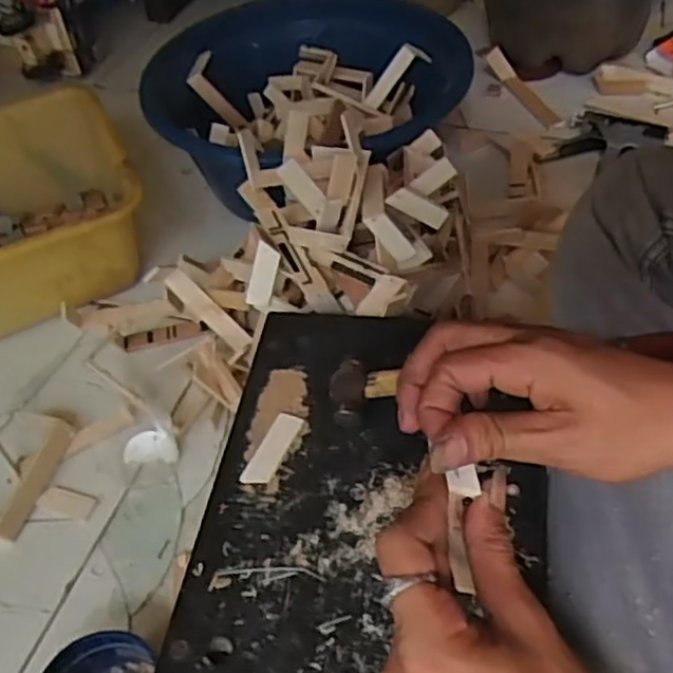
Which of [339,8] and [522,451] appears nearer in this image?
[522,451]

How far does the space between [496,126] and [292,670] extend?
735mm

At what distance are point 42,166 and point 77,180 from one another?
0.039m

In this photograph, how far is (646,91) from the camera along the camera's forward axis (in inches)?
36.67

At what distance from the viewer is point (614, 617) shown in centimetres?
40.6

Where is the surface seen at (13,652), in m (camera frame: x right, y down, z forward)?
(-0.228, 0.225, 0.552)

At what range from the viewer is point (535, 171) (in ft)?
2.712

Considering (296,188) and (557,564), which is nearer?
(557,564)

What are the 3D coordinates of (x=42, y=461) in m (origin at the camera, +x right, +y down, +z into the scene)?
(-0.243, 0.103, 0.639)

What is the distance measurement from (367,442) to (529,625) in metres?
0.200

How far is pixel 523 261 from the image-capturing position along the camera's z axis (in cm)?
72.5

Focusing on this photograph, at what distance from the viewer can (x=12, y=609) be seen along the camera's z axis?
22.57 inches

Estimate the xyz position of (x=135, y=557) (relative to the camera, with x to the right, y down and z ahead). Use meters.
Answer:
(-0.154, 0.171, 0.589)

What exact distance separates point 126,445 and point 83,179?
1.224 ft

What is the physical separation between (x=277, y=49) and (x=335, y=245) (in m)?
0.454

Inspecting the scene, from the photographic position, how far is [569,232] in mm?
497

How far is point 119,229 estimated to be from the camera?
705 millimetres

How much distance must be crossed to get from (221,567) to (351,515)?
0.080 meters

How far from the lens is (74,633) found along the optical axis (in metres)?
0.549

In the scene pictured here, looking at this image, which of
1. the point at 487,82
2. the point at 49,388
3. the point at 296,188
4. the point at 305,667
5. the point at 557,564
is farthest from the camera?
the point at 487,82

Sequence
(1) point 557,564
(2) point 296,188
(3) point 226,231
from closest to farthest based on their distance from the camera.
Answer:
(1) point 557,564
(2) point 296,188
(3) point 226,231

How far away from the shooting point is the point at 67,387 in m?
0.706
